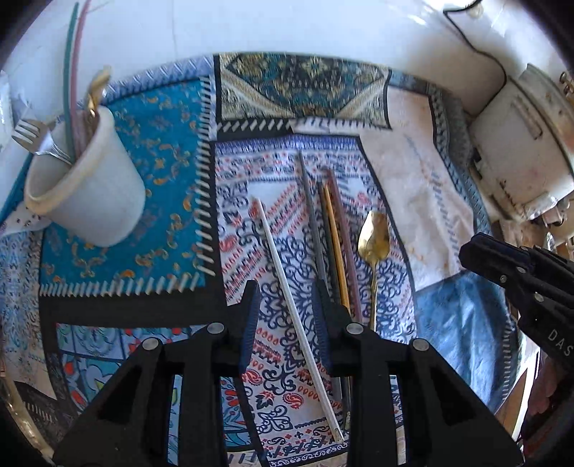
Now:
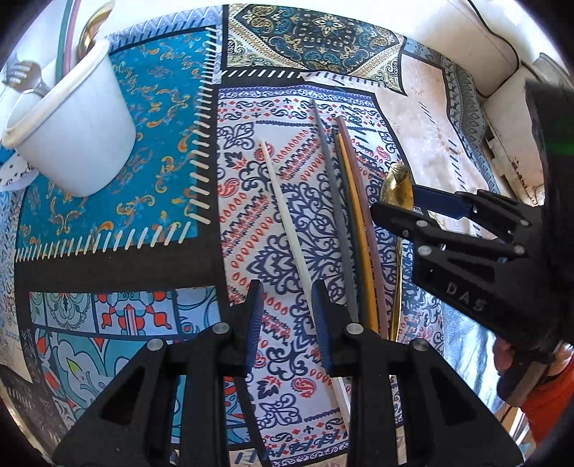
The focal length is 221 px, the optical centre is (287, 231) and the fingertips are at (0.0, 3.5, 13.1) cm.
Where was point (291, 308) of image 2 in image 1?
[281, 339]
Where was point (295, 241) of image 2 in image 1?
[283, 286]
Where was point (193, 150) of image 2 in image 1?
[197, 209]
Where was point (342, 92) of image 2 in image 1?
[328, 139]
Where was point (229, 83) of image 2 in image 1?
[224, 139]
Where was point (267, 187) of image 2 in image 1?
[259, 242]
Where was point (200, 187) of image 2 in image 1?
[204, 243]
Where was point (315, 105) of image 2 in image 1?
[302, 157]
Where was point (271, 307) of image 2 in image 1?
[265, 339]
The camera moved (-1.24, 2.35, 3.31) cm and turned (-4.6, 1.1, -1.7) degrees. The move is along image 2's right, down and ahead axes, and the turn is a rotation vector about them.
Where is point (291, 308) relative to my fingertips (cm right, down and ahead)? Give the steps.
Same point in image 1: (281, 339)
Lens distortion: small
Without the rotation = (281, 339) rotated by (4.6, -1.1, 1.7) degrees = (274, 318)
Disparity in x = 274 - 291 = -17 px
Pixels from centre = 274 - 287 = -13 px
Depth = (focal length * move right - pixels from centre * move ahead) / disparity = (221 * (-1.24) - (-13) * 3.31) / (-17) = (-274.04 - (-43.03)) / (-17) = -231.01 / (-17) = 13.6 cm
Right of the camera ~ 0.3 cm
Down from the camera ~ 4.9 cm
Offset = (right, down, depth) - fingertips = (0.3, 4.9, 13.6) - (0.0, 3.5, 13.1) = (0.3, 1.4, 0.5) cm
Would the fingertips close on that exact spot? maybe
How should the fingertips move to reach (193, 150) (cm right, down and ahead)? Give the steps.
Same point in image 1: (197, 209)
Lens distortion: too large to triangulate
Depth by eye ~ 14.4 cm
Right of the camera ~ -6.9 cm
Down from the camera ~ -6.0 cm
Offset = (right, down, depth) - fingertips = (-6.9, -6.0, 14.4) - (0.0, 3.5, 13.1) = (-6.9, -9.5, 1.3) cm
Would the fingertips close on that exact spot? no
